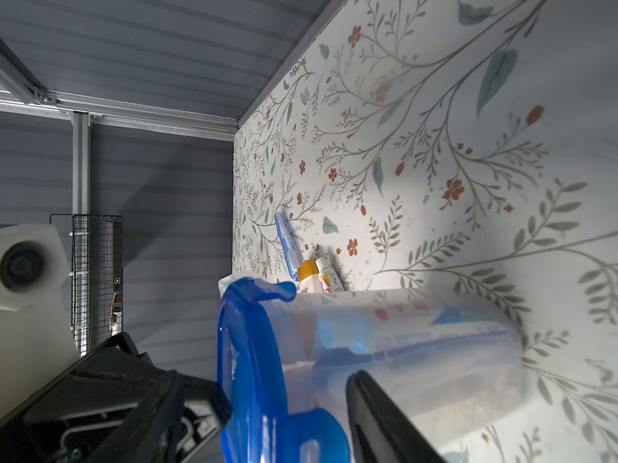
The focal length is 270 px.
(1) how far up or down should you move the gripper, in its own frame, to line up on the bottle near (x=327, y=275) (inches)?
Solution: Down 3.1 in
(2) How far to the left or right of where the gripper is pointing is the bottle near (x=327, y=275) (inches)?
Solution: Right 2.4 in
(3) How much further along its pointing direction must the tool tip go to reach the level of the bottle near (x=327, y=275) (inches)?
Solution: 6.9 in
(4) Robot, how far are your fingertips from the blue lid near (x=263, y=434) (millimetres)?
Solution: 14 mm
